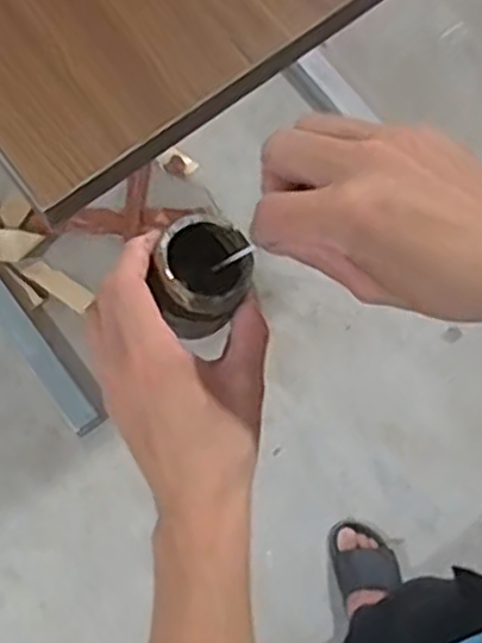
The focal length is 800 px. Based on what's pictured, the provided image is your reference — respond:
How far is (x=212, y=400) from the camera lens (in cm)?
40.2

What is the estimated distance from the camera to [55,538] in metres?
1.346

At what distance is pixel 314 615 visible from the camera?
4.500 feet

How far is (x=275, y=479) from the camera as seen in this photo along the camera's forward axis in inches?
56.29

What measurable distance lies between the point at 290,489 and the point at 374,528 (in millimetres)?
159

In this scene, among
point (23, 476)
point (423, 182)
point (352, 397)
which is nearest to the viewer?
point (423, 182)

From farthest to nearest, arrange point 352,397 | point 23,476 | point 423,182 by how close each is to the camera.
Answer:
1. point 352,397
2. point 23,476
3. point 423,182

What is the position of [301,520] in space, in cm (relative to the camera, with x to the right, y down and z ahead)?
(10.6, 35.5, 142.3)

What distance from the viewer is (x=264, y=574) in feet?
4.562

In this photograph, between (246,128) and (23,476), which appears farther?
(246,128)

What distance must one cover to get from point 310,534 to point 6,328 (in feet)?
2.174

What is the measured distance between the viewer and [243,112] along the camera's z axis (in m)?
1.583

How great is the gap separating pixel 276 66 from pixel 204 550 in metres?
0.431

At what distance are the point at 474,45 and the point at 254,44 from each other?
3.880 ft

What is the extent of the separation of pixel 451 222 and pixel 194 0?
1.375 feet

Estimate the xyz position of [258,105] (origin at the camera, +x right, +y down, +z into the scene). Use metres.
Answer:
(0.033, -0.420, 1.574)

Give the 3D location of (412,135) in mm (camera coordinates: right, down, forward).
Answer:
(74, -80, 355)

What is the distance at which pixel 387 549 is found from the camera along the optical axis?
4.524 ft

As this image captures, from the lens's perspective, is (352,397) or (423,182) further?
(352,397)

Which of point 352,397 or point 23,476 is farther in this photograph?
point 352,397

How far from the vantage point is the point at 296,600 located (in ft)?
4.535

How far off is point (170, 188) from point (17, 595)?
789 mm

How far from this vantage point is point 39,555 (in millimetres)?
1339
